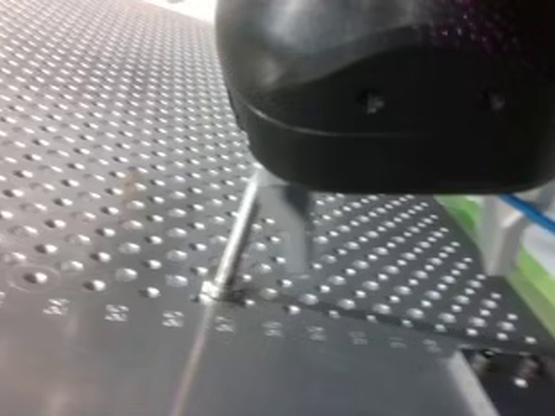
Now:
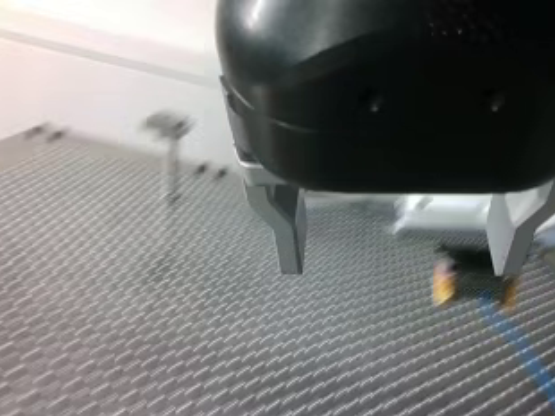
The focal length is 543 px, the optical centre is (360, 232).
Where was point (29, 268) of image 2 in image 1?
out of view
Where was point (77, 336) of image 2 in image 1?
out of view
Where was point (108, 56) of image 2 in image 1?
out of view
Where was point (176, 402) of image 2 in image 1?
out of view
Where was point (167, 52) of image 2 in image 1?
out of view
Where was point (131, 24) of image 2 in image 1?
out of view
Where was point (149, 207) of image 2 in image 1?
out of view
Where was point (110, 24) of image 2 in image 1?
out of view
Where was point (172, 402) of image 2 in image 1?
out of view
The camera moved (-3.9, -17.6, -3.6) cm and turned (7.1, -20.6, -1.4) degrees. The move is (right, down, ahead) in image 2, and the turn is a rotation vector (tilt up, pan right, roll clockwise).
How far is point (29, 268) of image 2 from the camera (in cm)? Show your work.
Same point in image 1: out of view, so can't triangulate
Depth by eye ≈ 49.7 cm
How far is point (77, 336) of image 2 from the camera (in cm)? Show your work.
Same point in image 1: out of view, so can't triangulate
Depth by eye ≈ 43.2 cm
